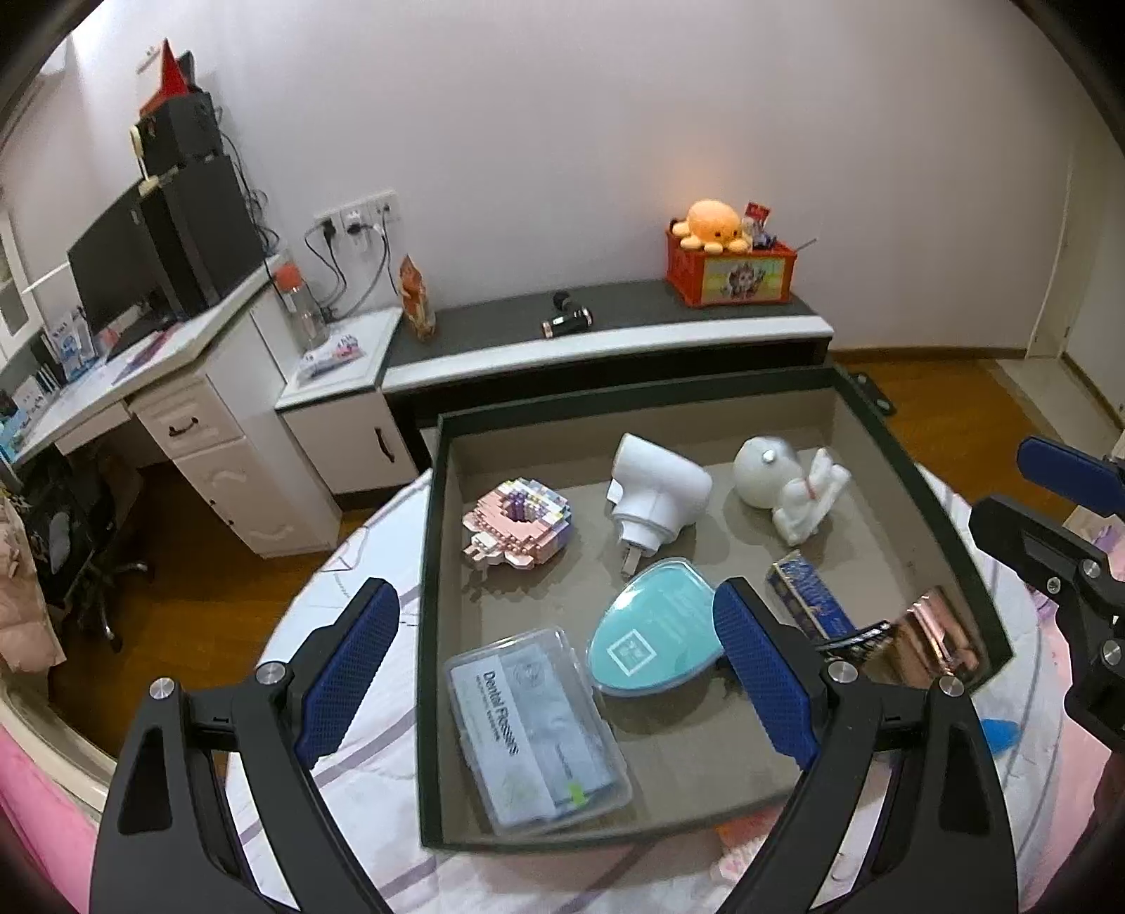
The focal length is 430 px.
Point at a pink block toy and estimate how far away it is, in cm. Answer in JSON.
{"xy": [517, 524], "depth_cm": 23.2}
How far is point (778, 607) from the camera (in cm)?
20.4
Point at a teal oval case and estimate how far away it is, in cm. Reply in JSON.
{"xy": [658, 647], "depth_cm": 17.1}
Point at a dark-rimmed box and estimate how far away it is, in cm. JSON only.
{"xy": [429, 633], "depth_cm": 17.5}
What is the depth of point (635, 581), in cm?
19.1
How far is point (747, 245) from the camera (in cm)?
93.9
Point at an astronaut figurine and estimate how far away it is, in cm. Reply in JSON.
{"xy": [788, 486], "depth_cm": 21.6}
